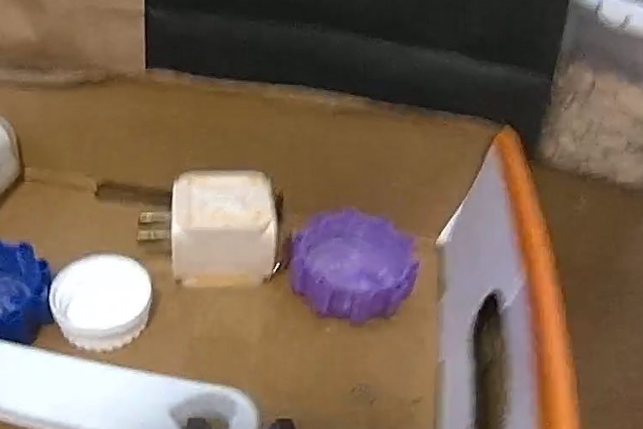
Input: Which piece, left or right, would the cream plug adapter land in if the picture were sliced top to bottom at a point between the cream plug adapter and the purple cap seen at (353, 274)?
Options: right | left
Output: left
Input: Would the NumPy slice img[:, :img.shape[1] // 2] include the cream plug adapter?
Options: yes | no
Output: yes
